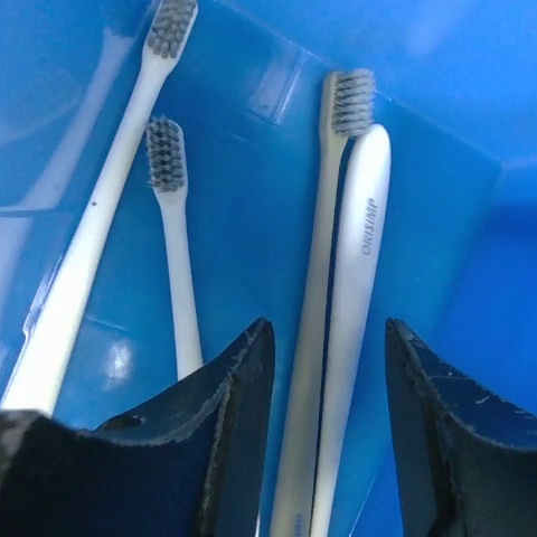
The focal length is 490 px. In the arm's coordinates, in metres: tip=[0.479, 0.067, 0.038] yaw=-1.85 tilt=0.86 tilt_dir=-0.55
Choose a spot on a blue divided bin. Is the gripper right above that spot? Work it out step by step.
Blue divided bin: pixel (529, 165)
Spot straight below the gripper: (311, 320)
Offset right in the image ≈ 0.082 m
Offset up in the image ≈ 0.057 m
Image right, in the arm's axes = (cos(yaw), sin(yaw)) = (cos(-1.85), sin(-1.85)) = (-0.276, -0.961)
Image up, in the arm's axes = (-sin(yaw), cos(yaw)) = (0.961, -0.276)
Move = offset right × image right + offset up × image up = 0.082 × (-0.276, -0.961) + 0.057 × (0.961, -0.276) = (0.032, -0.095) m
Goal = tip + move = (0.479, 0.067) + (0.032, -0.095) = (0.511, -0.028) m
Length of the move = √(0.032² + (-0.095)²) = 0.100 m
Lined up (within 0.02 m)? 0.100 ≥ 0.02, so no
